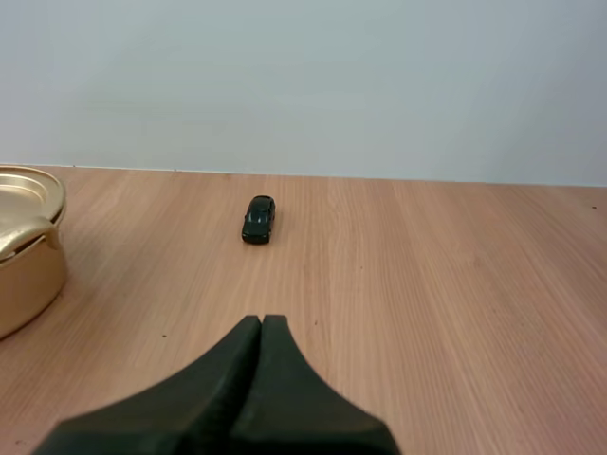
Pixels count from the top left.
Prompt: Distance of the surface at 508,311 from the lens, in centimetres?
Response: 29.9 centimetres.

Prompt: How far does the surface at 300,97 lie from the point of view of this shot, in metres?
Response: 0.427 metres.

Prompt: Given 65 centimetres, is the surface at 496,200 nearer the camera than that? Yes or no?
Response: Yes.

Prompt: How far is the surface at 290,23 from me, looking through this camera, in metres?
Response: 0.383 metres.

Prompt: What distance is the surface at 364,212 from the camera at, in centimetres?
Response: 41.6 centimetres.

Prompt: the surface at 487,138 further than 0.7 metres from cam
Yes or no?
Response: No.

